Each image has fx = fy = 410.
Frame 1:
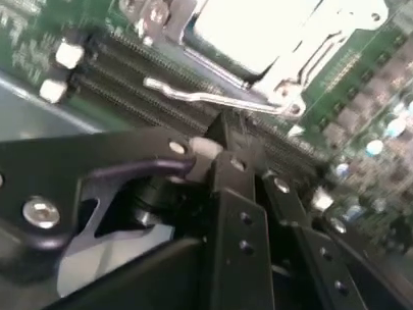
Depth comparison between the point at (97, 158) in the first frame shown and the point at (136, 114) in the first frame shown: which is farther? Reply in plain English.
Looking at the point at (97, 158) in the first frame shown and the point at (136, 114) in the first frame shown, the one further back is the point at (136, 114) in the first frame shown.

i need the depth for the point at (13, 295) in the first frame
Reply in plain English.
By my estimate, the point at (13, 295) in the first frame is 65 millimetres from the camera.

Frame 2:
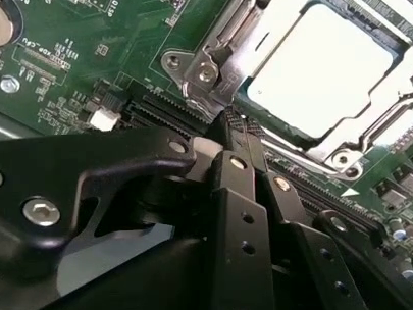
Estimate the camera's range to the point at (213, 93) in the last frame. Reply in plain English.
The point at (213, 93) in the last frame lies at roughly 157 millimetres from the camera.

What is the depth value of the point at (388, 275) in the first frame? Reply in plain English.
The point at (388, 275) in the first frame has a depth from the camera of 104 millimetres.

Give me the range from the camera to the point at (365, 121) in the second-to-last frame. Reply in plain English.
The estimated depth of the point at (365, 121) in the second-to-last frame from the camera is 207 millimetres.

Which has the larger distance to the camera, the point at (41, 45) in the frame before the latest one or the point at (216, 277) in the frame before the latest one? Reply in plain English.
Of the point at (41, 45) in the frame before the latest one and the point at (216, 277) in the frame before the latest one, the one farther from the camera is the point at (41, 45) in the frame before the latest one.

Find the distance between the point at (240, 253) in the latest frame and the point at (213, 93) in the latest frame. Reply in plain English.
Taking depth into account, the point at (240, 253) in the latest frame and the point at (213, 93) in the latest frame are 89 millimetres apart.

